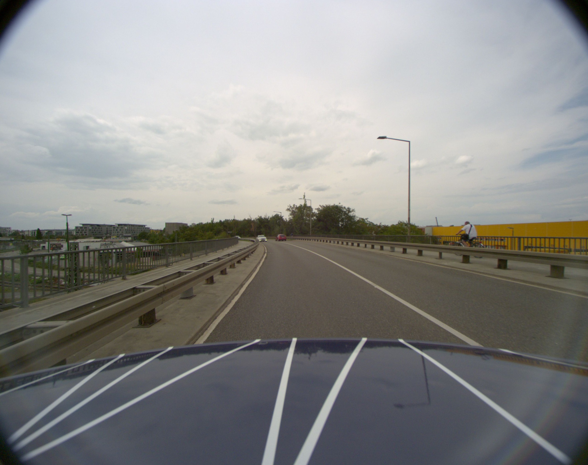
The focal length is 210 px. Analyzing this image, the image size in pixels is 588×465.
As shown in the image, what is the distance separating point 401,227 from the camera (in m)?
49.0

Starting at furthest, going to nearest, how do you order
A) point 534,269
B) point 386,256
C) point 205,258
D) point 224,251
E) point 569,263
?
point 224,251, point 205,258, point 386,256, point 534,269, point 569,263

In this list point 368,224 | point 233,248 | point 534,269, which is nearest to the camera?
point 534,269

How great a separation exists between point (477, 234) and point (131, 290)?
13.2 meters

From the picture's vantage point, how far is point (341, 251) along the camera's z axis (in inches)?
568

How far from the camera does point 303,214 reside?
5154cm

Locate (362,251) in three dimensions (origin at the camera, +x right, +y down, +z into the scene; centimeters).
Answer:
(457, 115, 1404)

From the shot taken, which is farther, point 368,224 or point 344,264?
point 368,224

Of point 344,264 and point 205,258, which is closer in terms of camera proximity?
point 344,264

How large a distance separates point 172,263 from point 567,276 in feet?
46.7

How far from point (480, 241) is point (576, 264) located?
16.5 ft

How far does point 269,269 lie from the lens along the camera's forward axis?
9563mm

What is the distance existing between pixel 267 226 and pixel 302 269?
60923 mm

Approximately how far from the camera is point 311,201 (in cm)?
4399

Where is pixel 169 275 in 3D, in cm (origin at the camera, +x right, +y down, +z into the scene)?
(-467, 149, 768)

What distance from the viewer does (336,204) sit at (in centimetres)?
4539

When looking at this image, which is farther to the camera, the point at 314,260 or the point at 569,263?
the point at 314,260

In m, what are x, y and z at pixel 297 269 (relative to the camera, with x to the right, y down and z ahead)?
(0.10, 1.53, 9.22)

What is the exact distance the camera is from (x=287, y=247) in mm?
23596

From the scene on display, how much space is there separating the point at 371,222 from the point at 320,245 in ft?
148

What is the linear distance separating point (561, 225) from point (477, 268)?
10839 centimetres

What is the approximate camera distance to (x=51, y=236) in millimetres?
41761

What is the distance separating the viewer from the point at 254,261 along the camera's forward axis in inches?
463
